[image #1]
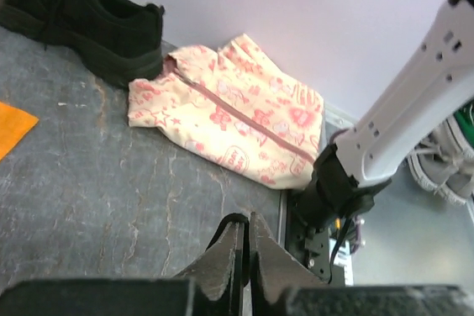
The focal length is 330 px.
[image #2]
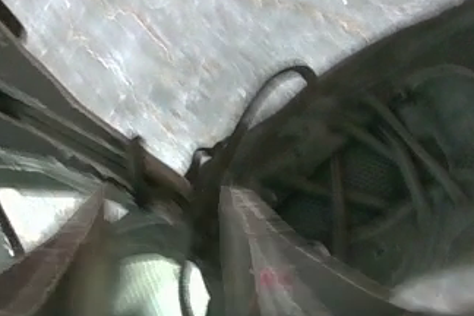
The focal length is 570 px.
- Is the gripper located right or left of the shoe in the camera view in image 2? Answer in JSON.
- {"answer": "left"}
